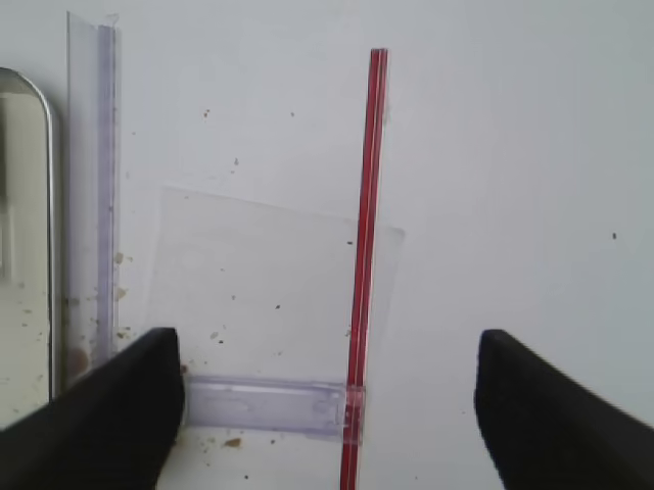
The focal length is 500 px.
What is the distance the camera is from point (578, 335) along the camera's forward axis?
1.057 feet

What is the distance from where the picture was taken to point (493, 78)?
0.30 m

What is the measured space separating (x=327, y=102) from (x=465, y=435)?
0.23 metres

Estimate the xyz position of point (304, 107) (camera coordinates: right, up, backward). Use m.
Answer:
(-0.016, 0.075, -0.308)

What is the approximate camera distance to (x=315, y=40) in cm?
30.3

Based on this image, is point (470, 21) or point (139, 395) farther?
point (470, 21)

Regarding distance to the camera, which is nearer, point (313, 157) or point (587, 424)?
point (587, 424)

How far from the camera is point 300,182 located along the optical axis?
1.031ft

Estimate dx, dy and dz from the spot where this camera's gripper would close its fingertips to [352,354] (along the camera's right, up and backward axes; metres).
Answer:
(0.015, -0.049, -0.207)

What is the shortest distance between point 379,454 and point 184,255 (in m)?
0.18

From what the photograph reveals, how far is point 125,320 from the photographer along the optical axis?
327mm

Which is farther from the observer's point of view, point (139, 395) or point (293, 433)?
point (293, 433)

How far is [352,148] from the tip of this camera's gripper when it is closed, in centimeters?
21.0

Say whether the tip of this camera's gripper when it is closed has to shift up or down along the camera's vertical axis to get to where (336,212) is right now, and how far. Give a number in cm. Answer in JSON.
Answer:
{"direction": "up", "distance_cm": 4.4}

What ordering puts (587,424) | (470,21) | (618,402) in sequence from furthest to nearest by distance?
(618,402) > (470,21) > (587,424)

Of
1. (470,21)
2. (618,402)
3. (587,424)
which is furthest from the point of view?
(618,402)

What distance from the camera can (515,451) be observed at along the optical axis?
0.10m

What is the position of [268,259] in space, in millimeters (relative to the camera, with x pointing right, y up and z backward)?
(-40, -20, -320)

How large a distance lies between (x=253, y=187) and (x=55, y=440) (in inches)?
9.81

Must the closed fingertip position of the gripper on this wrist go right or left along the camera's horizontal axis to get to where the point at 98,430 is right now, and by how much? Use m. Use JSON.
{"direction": "left", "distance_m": 0.037}

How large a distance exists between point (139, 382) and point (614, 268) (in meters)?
0.31

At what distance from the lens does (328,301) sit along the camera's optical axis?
323mm

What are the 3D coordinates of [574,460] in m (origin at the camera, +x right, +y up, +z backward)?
(0.037, -0.035, -0.076)

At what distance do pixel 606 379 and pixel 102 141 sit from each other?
35.4 centimetres

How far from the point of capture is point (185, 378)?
1.083 feet

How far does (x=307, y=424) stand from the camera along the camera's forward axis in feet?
1.09

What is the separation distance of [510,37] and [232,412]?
295 mm
